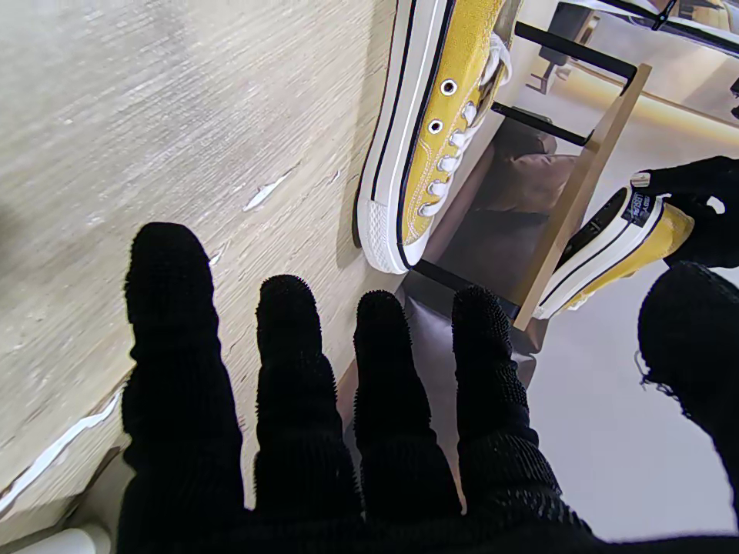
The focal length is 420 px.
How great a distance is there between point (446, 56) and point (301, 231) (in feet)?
0.415

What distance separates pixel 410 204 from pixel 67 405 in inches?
8.31

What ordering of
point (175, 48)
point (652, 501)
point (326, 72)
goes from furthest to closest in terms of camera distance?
point (652, 501)
point (326, 72)
point (175, 48)

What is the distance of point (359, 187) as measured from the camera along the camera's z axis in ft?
0.991

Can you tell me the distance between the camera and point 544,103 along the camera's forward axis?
0.880 metres

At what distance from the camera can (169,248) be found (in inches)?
3.25

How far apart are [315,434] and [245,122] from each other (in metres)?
0.125

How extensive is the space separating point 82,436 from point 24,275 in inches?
3.09

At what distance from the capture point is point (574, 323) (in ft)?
2.006

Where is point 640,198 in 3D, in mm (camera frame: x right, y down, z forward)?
(234, -68, 355)

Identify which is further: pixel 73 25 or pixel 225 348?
pixel 225 348

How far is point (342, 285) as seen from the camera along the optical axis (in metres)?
0.384

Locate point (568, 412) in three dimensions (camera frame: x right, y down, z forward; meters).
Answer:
(0.262, 0.178, 0.548)

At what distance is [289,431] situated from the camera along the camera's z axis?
8.4 cm

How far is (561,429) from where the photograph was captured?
53.6 cm

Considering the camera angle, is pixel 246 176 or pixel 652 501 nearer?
pixel 246 176

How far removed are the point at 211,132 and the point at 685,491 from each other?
2.109 feet

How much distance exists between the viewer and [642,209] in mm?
354

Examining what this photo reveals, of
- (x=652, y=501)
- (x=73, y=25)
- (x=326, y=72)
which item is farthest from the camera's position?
(x=652, y=501)

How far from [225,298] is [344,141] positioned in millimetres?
113

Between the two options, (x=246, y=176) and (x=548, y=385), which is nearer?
(x=246, y=176)

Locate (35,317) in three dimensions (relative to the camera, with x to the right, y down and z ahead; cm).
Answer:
(-9.2, 1.1, 11.7)

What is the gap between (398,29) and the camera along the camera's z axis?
239mm
